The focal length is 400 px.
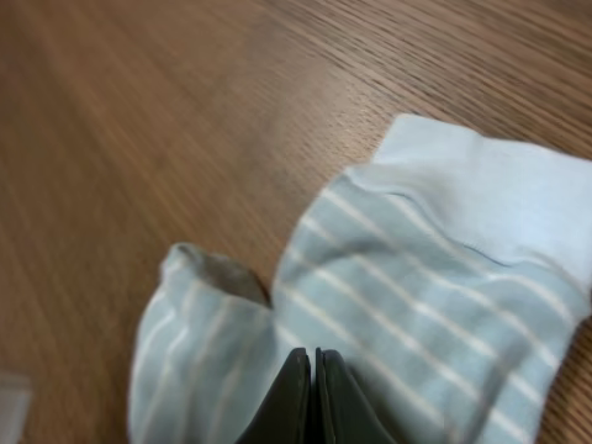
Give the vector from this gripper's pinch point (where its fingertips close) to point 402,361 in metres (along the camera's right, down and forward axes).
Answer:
(0.021, 0.000, 0.003)

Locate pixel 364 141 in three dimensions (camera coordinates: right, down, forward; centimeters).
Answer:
(2.4, -2.8, 13.8)

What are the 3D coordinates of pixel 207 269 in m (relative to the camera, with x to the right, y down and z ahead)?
(-0.027, 0.015, 0.124)

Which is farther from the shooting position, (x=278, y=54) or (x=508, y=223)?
(x=278, y=54)

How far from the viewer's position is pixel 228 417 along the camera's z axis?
10.8cm

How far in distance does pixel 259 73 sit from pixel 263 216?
6.3cm

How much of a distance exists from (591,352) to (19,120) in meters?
0.316

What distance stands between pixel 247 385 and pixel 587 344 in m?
0.089

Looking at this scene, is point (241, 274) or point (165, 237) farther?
point (165, 237)

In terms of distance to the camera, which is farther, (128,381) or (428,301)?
(128,381)

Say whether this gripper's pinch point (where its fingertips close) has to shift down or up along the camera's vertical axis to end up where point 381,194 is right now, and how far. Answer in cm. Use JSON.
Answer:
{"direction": "up", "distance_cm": 4.2}

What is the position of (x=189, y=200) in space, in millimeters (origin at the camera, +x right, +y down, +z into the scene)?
(-45, -9, 175)

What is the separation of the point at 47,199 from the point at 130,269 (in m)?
0.085

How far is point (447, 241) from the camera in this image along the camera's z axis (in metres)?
0.104

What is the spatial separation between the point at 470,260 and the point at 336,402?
0.056 m

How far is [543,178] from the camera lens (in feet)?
0.332

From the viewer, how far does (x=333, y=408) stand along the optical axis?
0.064 m

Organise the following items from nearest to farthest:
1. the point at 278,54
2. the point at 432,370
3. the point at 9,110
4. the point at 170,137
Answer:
1. the point at 432,370
2. the point at 278,54
3. the point at 170,137
4. the point at 9,110

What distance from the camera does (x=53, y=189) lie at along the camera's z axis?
228 mm

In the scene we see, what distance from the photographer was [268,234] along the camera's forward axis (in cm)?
15.1

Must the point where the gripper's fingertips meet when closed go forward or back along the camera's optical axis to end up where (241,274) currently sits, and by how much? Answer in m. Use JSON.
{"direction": "forward", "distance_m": 0.047}

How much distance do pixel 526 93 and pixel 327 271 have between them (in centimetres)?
8.0

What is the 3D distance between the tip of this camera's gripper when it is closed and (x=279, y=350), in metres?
0.022

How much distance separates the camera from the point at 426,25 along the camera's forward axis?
5.32 inches

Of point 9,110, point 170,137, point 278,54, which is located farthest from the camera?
point 9,110

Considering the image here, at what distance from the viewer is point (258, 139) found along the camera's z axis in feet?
0.533

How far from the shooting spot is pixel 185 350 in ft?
0.368
